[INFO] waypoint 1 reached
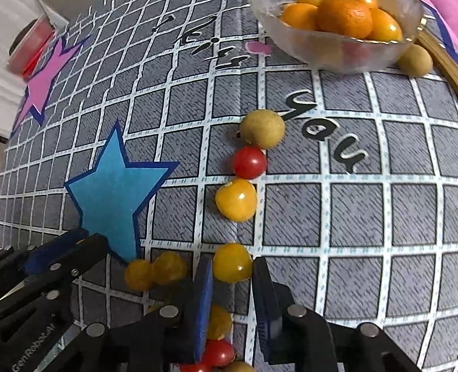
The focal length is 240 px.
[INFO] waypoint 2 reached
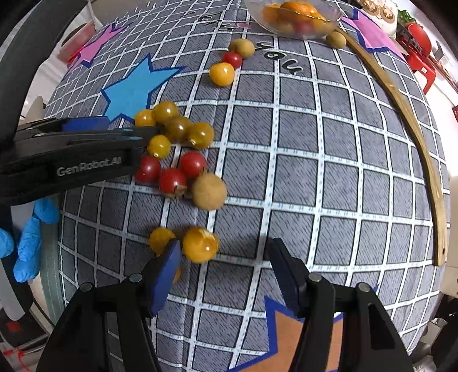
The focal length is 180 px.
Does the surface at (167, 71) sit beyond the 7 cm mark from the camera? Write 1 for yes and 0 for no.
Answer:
1
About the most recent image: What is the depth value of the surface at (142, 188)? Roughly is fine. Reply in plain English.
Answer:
The depth is 14 cm.
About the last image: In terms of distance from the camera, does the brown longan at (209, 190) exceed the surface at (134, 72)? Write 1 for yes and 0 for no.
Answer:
0
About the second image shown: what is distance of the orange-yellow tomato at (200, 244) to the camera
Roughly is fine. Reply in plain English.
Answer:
11 cm from the camera.
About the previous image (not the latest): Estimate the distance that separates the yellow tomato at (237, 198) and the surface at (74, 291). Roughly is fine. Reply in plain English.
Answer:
It comes to 18 cm.
